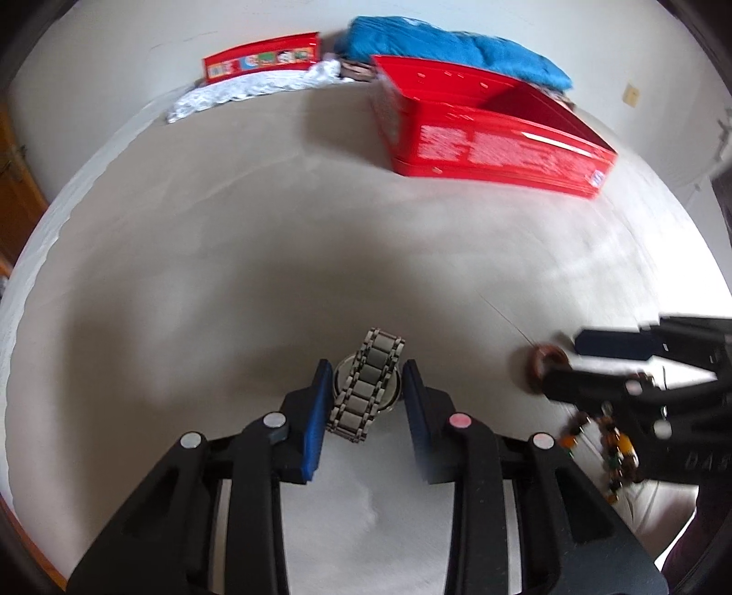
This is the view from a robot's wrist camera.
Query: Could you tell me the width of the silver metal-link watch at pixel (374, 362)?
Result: 16 mm
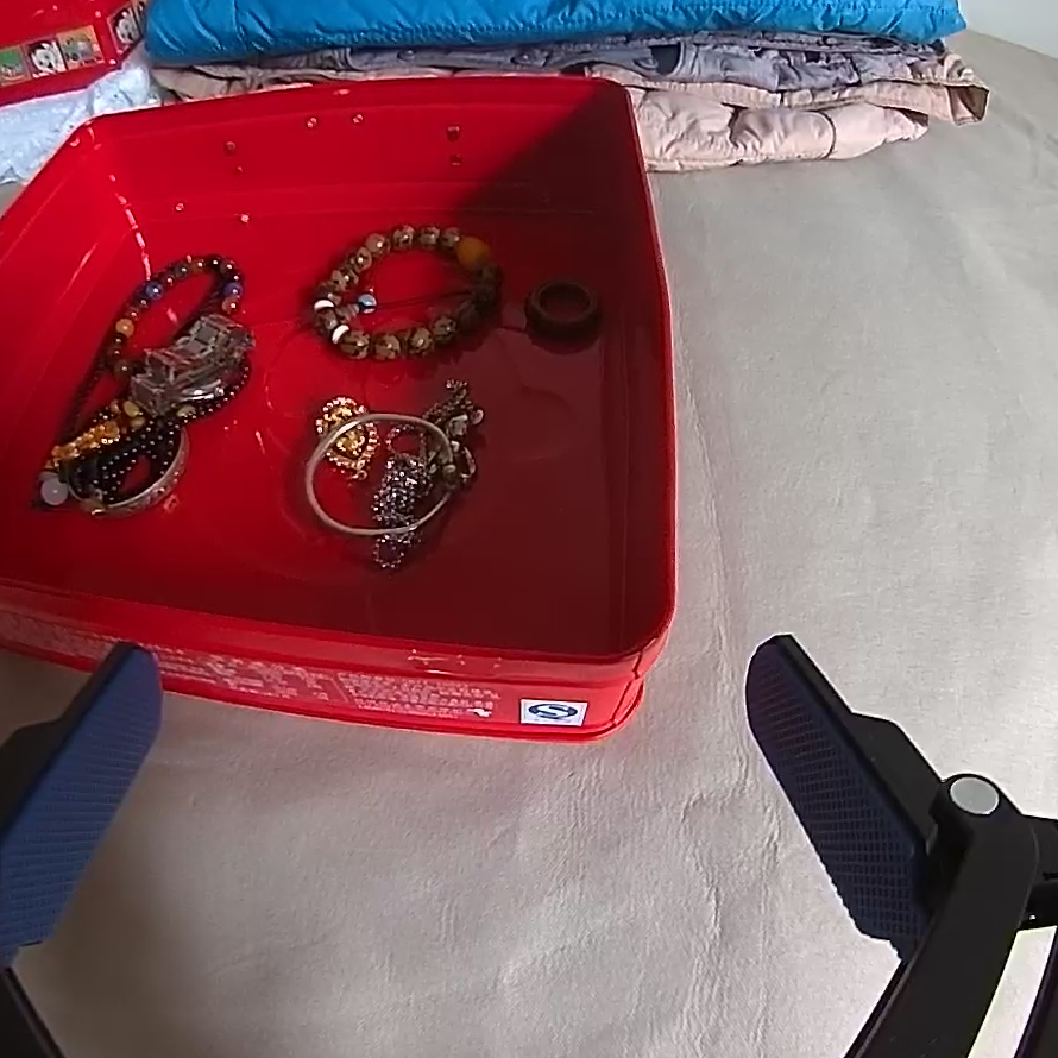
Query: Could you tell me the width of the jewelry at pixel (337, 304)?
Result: 73 mm
